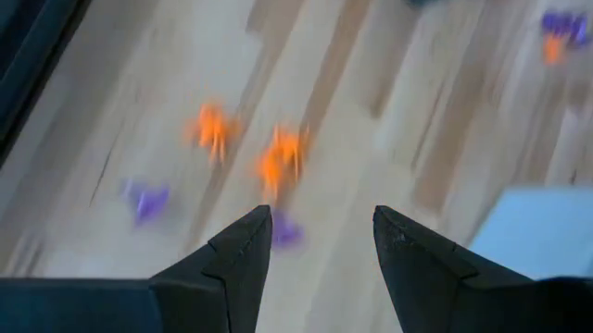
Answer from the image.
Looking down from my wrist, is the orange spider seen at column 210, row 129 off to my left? Yep.
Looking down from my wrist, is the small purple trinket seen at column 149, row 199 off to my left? Yep.
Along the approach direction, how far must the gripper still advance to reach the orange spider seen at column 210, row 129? 7.0 cm.
